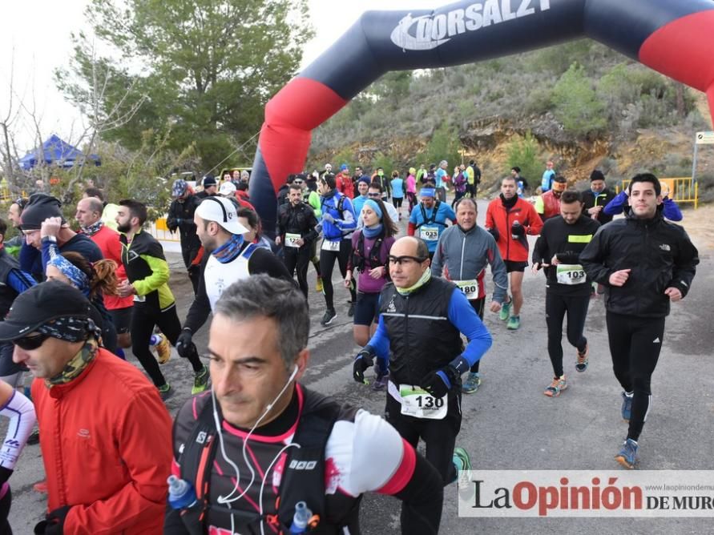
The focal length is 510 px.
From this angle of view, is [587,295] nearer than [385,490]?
No

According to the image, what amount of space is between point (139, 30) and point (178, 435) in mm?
21809

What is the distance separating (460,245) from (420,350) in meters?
2.43

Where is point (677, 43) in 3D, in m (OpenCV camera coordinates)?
(3.86, -2.69, 6.10)

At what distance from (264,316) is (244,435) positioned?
1.07 ft

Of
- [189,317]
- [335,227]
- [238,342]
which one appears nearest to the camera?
[238,342]

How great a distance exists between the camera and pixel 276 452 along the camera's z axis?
1.33 meters

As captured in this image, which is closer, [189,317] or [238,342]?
[238,342]

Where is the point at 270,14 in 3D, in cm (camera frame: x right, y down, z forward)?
(-350, -1026, 2066)

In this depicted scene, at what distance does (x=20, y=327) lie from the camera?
187cm

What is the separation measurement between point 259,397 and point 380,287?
12.7 ft

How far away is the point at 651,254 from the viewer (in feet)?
12.1

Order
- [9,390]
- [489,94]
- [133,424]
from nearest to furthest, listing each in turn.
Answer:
[133,424] < [9,390] < [489,94]

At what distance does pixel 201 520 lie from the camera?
1.38 m

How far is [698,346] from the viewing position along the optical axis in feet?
19.1

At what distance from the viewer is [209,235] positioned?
3709 mm

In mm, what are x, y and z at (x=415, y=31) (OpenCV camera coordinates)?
(928, -3739, 8070)

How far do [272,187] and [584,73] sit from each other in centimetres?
2405

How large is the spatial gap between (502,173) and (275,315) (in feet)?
88.8

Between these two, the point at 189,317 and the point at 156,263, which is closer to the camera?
the point at 189,317

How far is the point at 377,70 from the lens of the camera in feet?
29.7

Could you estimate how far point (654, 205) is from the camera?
3647 mm

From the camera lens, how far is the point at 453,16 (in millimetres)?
7624
